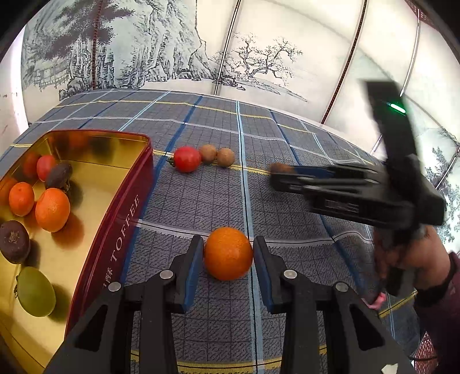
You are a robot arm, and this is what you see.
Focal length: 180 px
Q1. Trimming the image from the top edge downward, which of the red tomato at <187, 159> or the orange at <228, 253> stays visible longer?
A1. the orange

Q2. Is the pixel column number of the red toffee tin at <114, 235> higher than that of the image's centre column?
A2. no

